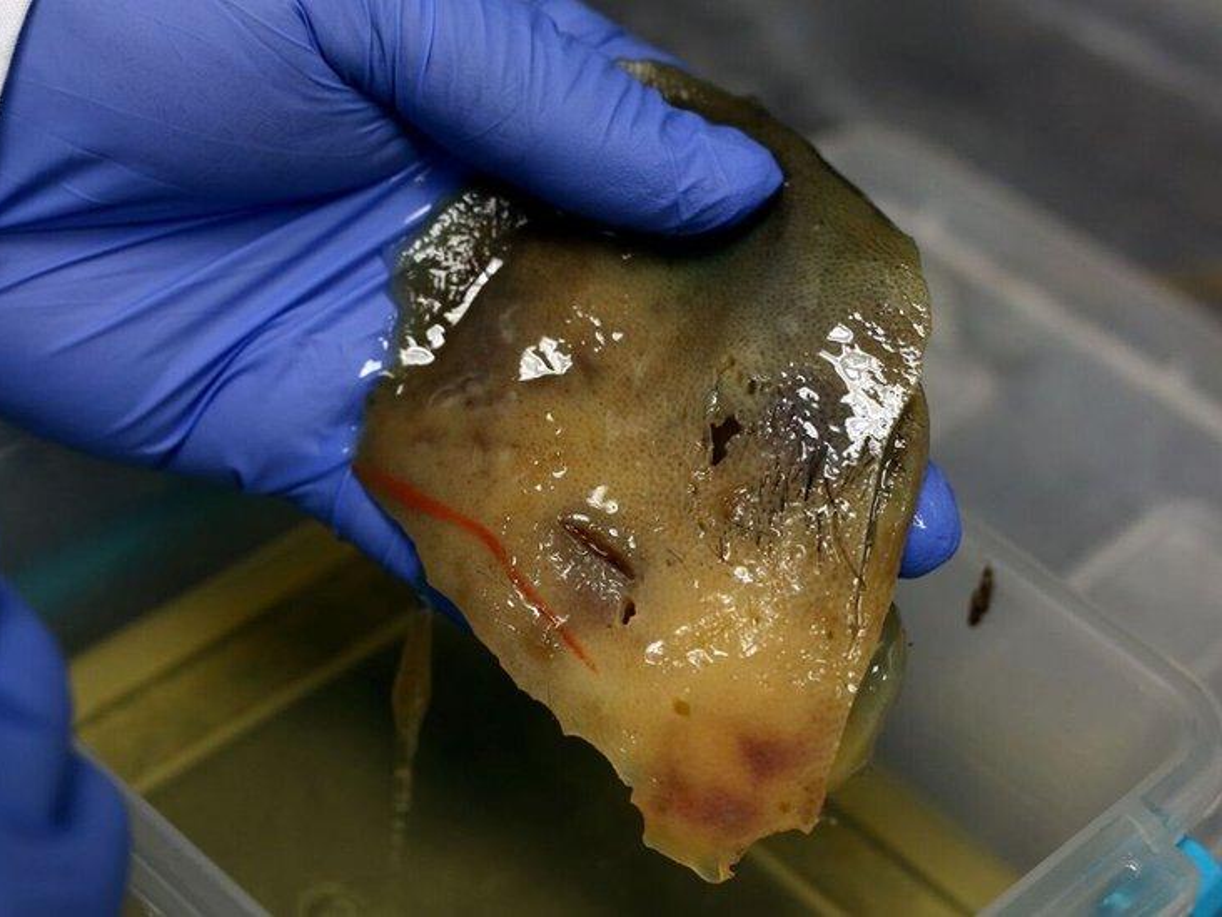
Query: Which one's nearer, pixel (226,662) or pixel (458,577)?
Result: pixel (458,577)
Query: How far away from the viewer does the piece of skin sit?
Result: 18.8 in
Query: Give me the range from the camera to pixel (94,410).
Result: 20.4 in
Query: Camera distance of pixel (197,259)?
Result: 20.3 in
